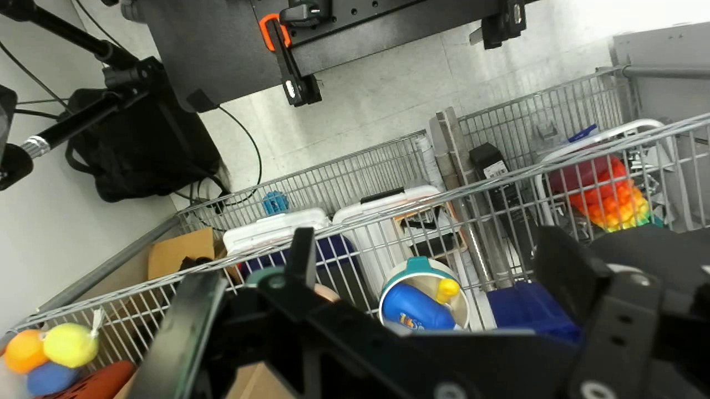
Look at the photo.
> dist the spot at pixel x=240, y=173 to the spot at pixel x=345, y=79 (feet)?
1.5
> Which has the larger distance to the camera, the spot at pixel x=115, y=42 or the spot at pixel x=460, y=208?
spot at pixel x=115, y=42
> Would the spot at pixel x=240, y=173 be more than 2 ft from the camera in this shot?
Yep.
